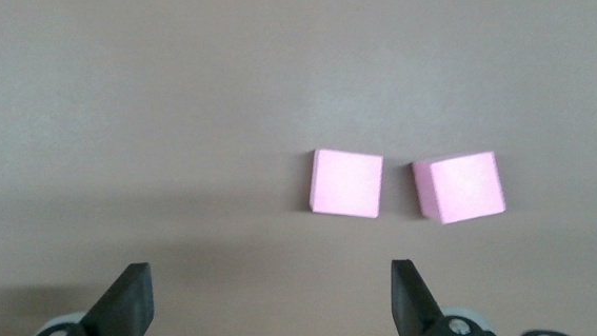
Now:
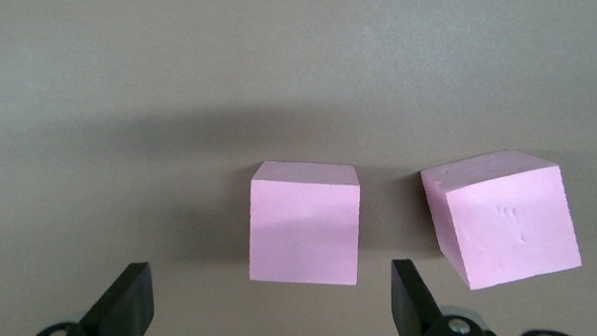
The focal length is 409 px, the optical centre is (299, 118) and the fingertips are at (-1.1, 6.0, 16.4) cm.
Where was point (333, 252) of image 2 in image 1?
[364, 197]
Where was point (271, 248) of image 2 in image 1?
[327, 193]
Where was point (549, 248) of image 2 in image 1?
[486, 200]
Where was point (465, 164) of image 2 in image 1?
[440, 157]
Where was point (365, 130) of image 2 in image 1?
[381, 134]
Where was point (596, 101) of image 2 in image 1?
[516, 126]
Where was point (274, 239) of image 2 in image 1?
[329, 187]
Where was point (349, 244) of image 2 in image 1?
[373, 193]
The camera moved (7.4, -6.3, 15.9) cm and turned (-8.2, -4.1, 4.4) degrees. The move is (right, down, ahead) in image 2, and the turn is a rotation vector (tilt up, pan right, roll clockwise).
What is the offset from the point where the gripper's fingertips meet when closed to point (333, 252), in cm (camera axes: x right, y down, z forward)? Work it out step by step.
Match in image 1: (364, 197)
Lens distortion: small
With the camera's turn undone = (364, 197) rotated by (8.2, 4.1, -4.4) degrees = (397, 132)
Parallax in y = 132 - 252 = -120 px
Pixels from centre = 132 - 118 = 14 px
Depth = (focal length * move down - pixels from centre * move ahead) / parallax = (409 * (-6.3) - 14 * 15.9) / (-120) = (-2576.7 - 222.6) / (-120) = -2799.3 / (-120) = 23.3 cm
Right of the camera = (x - centre x) * depth / focal length = (333 - 299) * 23.3 / 409 = 1.9 cm
Down from the camera = (y - centre y) * depth / focal length = (252 - 118) * 23.3 / 409 = 7.6 cm
From the fingertips = (right, down, depth) - fingertips = (1.9, 7.6, 23.3) - (-1.1, 6.0, 16.4) = (3.0, 1.6, 6.9) cm
Between the fingers? no
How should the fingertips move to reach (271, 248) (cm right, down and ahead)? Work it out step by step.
Match in image 1: (327, 193)
Lens distortion: small
With the camera's turn undone = (327, 193) rotated by (8.2, 4.1, -4.4) degrees = (359, 131)
Parallax in y = 131 - 248 = -117 px
Pixels from centre = 131 - 118 = 13 px
Depth = (focal length * move down - pixels from centre * move ahead) / parallax = (409 * (-6.3) - 13 * 15.9) / (-117) = (-2576.7 - 206.7) / (-117) = -2783.4 / (-117) = 23.8 cm
Right of the camera = (x - centre x) * depth / focal length = (271 - 299) * 23.8 / 409 = -1.6 cm
Down from the camera = (y - centre y) * depth / focal length = (248 - 118) * 23.8 / 409 = 7.6 cm
From the fingertips = (right, down, depth) - fingertips = (-1.6, 7.6, 23.8) - (-1.1, 6.0, 16.4) = (-0.5, 1.6, 7.4) cm
Between the fingers? no
